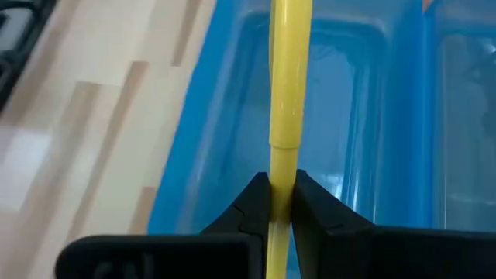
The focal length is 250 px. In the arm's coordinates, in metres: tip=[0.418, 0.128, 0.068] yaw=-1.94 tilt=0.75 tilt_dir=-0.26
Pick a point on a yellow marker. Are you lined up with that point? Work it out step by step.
Yellow marker: at (283, 151)
Spot straight below the gripper: (275, 183)
Error right in the image: about 0.004 m
Error up in the image: about 0.005 m
Image right, in the arm's axes = (cos(yaw), sin(yaw)) = (cos(-1.94), sin(-1.94)) = (-0.361, -0.933)
Image up, in the arm's axes = (-sin(yaw), cos(yaw)) = (0.933, -0.361)
Move = error right * image right + error up * image up = 0.004 * (-0.361, -0.933) + 0.005 * (0.933, -0.361) = (0.003, -0.006) m
New position = tip + move = (0.418, 0.128) + (0.003, -0.006) = (0.421, 0.122) m
Length of the move = sqrt(0.003^2 + (-0.006)^2) = 0.007 m
Lined up (within 0.02 m)? 0.007 < 0.02, so yes
